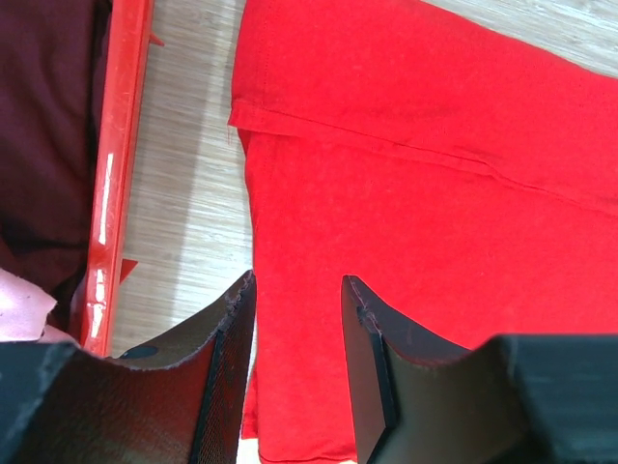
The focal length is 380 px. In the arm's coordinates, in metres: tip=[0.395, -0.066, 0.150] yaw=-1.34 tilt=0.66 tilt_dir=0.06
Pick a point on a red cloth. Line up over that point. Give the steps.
Red cloth: at (432, 157)
Spot straight below the gripper: (280, 218)
Gap right in the picture ≈ 0.112 m
Gap up in the picture ≈ 0.044 m
Picture right, in the arm's axes = (cos(yaw), sin(yaw)) = (cos(-1.34), sin(-1.34)) = (0.229, -0.973)
Picture up, in the arm's axes = (-sin(yaw), cos(yaw)) = (0.973, 0.229)
Move = gap right * picture right + gap up * picture up = 0.112 * (0.229, -0.973) + 0.044 * (0.973, 0.229) = (0.068, -0.099) m
Goal = tip + move = (0.395, -0.066) + (0.068, -0.099) = (0.463, -0.165) m
Distance to move = sqrt(0.068^2 + (-0.099)^2) = 0.120 m
Lined up before moving (within 0.02 m)? 0.120 >= 0.02, so no
